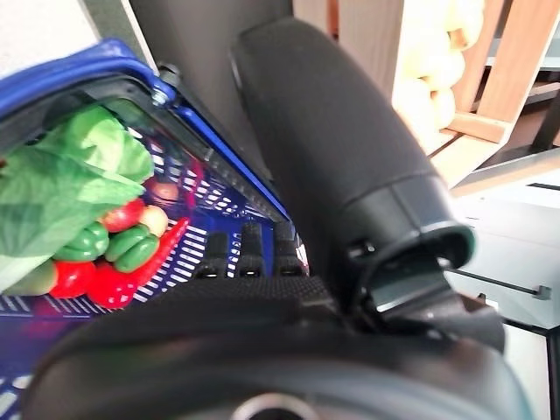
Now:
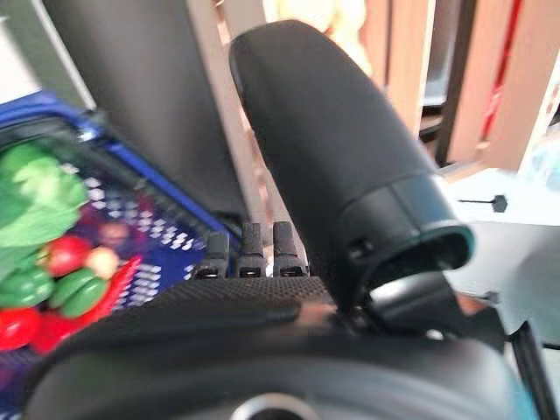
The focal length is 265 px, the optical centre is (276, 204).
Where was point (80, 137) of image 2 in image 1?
[151, 101]
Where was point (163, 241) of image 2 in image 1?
[215, 208]
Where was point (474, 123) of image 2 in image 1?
out of view
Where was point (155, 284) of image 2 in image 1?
[202, 247]
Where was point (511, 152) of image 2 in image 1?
out of view
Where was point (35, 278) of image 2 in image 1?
[93, 234]
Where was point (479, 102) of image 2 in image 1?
out of view
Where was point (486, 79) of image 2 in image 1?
out of view
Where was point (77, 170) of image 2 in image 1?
[141, 135]
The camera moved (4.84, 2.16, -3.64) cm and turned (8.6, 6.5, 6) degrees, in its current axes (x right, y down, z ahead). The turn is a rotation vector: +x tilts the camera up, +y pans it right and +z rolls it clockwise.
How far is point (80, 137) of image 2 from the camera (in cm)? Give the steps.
In image 1: (151, 101)
Lens distortion: small
With the camera's turn undone = (151, 101) rotated by (-8.6, -6.5, -6) degrees = (110, 155)
Parallax in x = 110 - 80 = 30 px
Pixels from centre = 110 - 276 = -166 px
Depth = (focal length * move right - pixels from centre * move ahead) / parallax = (265 * 4.84 - (-166) * (-3.64)) / 30 = (1282.6 - 604.24) / 30 = 678.36 / 30 = 22.6 cm
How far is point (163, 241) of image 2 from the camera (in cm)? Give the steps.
In image 1: (215, 208)
Lens distortion: small
With the camera's turn undone = (215, 208) rotated by (-8.6, -6.5, -6) degrees = (184, 257)
Parallax in x = 184 - 163 = 21 px
Pixels from centre = 184 - 276 = -92 px
Depth = (focal length * move right - pixels from centre * move ahead) / parallax = (265 * 4.84 - (-92) * (-3.64)) / 21 = (1282.6 - 334.88) / 21 = 947.72 / 21 = 45.1 cm
